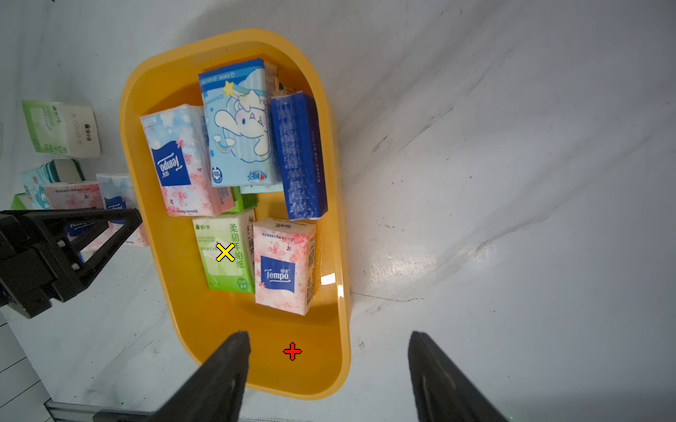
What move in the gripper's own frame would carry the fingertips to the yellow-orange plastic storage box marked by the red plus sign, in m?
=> 0.036 m left, 0.120 m down and 0.080 m forward, relative to the hand.
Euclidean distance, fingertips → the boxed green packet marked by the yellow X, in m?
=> The fingertips are 0.156 m from the boxed green packet marked by the yellow X.
